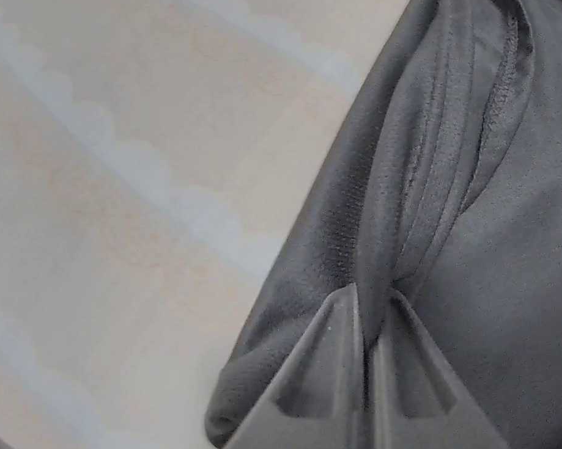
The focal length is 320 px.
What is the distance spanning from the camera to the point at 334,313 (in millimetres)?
83

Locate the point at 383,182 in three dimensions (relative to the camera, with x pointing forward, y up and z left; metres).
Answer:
(0.094, 0.012, -0.031)

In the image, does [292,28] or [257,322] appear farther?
[292,28]

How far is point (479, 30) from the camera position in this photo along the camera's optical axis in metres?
0.10

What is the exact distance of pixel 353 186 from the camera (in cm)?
9.7

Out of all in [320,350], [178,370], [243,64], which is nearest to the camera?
[320,350]

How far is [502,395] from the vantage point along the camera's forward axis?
87 mm

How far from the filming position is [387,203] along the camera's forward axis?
9.3 centimetres

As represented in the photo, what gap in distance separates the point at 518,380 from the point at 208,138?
5.27 inches

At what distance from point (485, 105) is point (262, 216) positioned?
9.3 centimetres

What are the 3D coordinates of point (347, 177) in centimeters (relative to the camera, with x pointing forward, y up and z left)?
(9.7, 1.4, -2.1)

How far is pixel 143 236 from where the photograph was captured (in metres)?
0.10

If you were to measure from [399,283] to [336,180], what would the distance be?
0.04 metres

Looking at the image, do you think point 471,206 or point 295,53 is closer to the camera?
point 471,206

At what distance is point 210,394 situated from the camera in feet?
0.32

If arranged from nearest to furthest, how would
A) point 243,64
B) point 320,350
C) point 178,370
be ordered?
point 320,350 → point 178,370 → point 243,64

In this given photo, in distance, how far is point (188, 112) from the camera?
11.3cm

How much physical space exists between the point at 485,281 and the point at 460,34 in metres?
0.10

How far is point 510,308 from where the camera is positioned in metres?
0.09

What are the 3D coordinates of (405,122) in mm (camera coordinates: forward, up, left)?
(98, 34, -42)

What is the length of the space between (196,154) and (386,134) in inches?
2.59

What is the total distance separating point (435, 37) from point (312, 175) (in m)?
0.08

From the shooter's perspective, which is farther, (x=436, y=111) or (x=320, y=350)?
(x=436, y=111)
